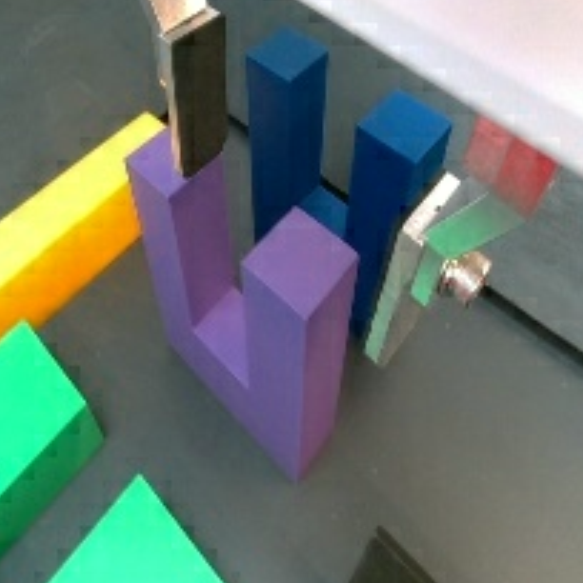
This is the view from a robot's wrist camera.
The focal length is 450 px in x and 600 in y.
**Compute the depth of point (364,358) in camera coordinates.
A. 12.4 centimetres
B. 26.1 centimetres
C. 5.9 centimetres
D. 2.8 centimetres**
B. 26.1 centimetres

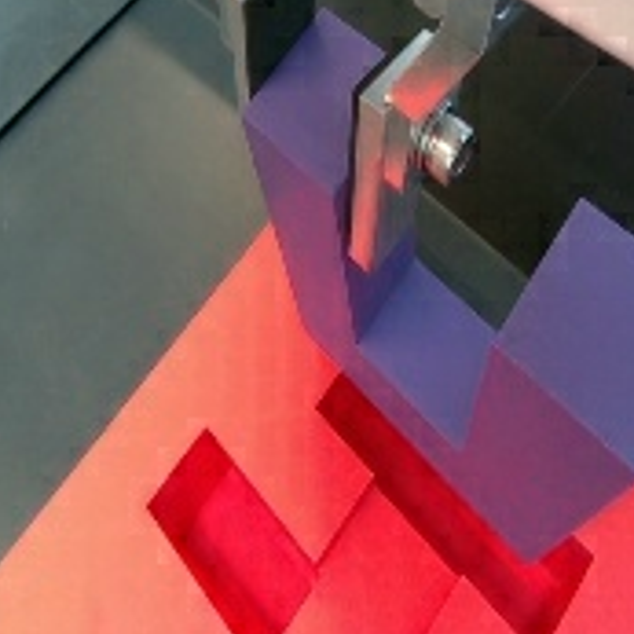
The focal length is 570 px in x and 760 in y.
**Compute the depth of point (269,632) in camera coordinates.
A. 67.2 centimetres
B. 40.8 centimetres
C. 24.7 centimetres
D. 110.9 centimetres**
C. 24.7 centimetres

